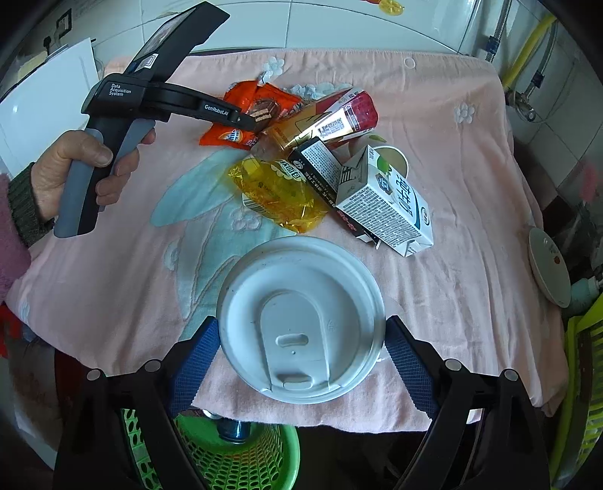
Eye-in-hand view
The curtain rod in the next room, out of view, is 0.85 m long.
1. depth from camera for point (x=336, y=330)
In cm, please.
10.5
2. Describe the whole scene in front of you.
A white-lidded cup is between two black gripper fingers with blue pads, above a surface covered with a pink cloth. Farther back is a pile of snack packets and cartons, and a person's hand on the left holds another gripper device reaching toward it. White tiles, metal pipes and green plastic baskets are visible around the edges.
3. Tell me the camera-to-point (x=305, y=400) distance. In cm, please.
10.7
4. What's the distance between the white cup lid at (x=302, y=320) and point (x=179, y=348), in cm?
5.7
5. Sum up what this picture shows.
A gripper holds a lidded cup over a pink cloth while a hand-held gripper device reaches toward a pile of packaged items.
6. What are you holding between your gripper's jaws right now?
I'm holding a cup with a white plastic lid.
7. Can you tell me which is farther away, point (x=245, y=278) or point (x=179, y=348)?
point (x=245, y=278)
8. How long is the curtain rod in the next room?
The curtain rod is 0.85 m long.
